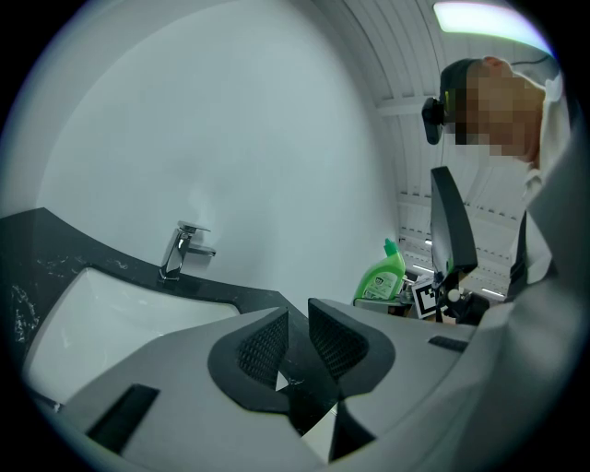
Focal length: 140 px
The spot at 301,161 — depth? Say it as you would aloud. Answer: sixty-one centimetres
Is the bottle at less than 50 centimetres from the camera? Answer: yes
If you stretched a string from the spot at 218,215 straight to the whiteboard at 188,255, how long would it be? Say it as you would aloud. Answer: whiteboard not found
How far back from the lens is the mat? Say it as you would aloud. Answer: not in view
From the spot at 395,277, how far is the spot at 205,191? Say it as you would aloud. Answer: fifty-eight centimetres
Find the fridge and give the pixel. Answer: no fridge in this image
